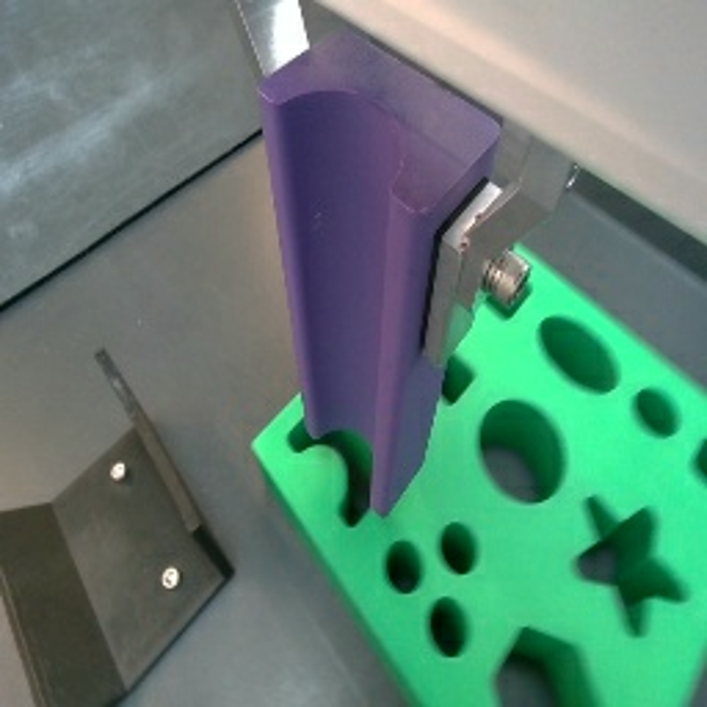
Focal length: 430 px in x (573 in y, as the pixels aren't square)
(1) What's the as-the-crow-flies distance from point (302, 53) to point (509, 459)?
1) 0.44 m 2) 0.15 m 3) 0.26 m 4) 0.09 m
Solution: 3
(2) How far into the scene is point (175, 686), counting from the camera?
1) 0.06 m 2) 0.52 m 3) 0.26 m 4) 0.13 m
Solution: 3
(3) Are the camera and point (302, 53) less than 0.098 m apart?
1) No 2) Yes
Solution: 1
(4) What is the distance between the camera and point (56, 128)?
1) 0.39 m 2) 0.72 m
Solution: 1
(5) If I'm looking through this camera, how far away is point (219, 385)?
1) 1.02 m 2) 0.35 m 3) 0.59 m 4) 0.20 m
Solution: 2
(6) Nearer to camera: point (410, 517), or point (233, 62)?
1) point (233, 62) 2) point (410, 517)
Solution: 2
(7) the depth at point (509, 459)?
1) 0.59 m 2) 0.16 m 3) 0.31 m 4) 1.12 m
Solution: 3
